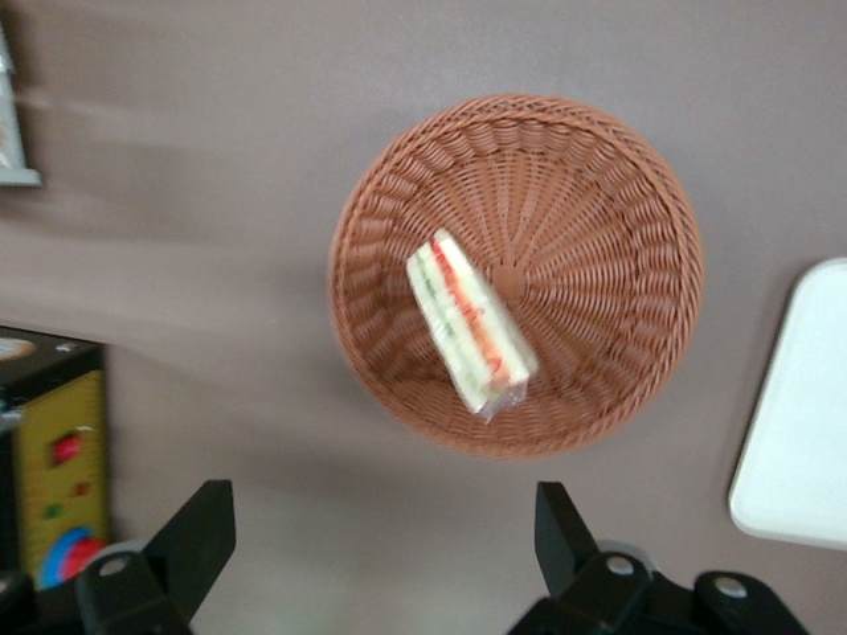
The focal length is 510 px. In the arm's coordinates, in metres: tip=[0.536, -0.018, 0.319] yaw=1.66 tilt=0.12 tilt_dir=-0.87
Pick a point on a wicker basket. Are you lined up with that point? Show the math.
Wicker basket: at (621, 213)
Going straight down, the gripper lands at: (438, 323)
Offset right in the image ≈ 0.147 m
Offset up in the image ≈ 0.077 m
Image right, in the arm's axes = (cos(yaw), sin(yaw)) = (cos(1.66), sin(1.66)) = (-0.089, 0.996)
Image up, in the arm's axes = (-sin(yaw), cos(yaw)) = (-0.996, -0.089)
Move = offset right × image right + offset up × image up = 0.147 × (-0.089, 0.996) + 0.077 × (-0.996, -0.089) = (-0.090, 0.140) m
Target = tip + move = (0.536, -0.018) + (-0.090, 0.140) = (0.446, 0.122) m
Length of the move = √((-0.090)² + 0.140²) = 0.166 m
Lined up (within 0.02 m)? 0.166 ≥ 0.02, so no
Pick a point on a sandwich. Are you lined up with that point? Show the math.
Sandwich: at (470, 324)
Going straight down, the gripper lands at: (438, 323)
Offset right in the image ≈ 0.024 m
Offset up in the image ≈ 0.002 m
Image right, in the arm's axes = (cos(yaw), sin(yaw)) = (cos(1.66), sin(1.66)) = (-0.089, 0.996)
Image up, in the arm's axes = (-sin(yaw), cos(yaw)) = (-0.996, -0.089)
Move = offset right × image right + offset up × image up = 0.024 × (-0.089, 0.996) + 0.002 × (-0.996, -0.089) = (-0.004, 0.024) m
Target = tip + move = (0.536, -0.018) + (-0.004, 0.024) = (0.532, 0.006) m
Length of the move = √((-0.004)² + 0.024²) = 0.024 m
Lined up (within 0.02 m)? 0.024 ≥ 0.02, so no
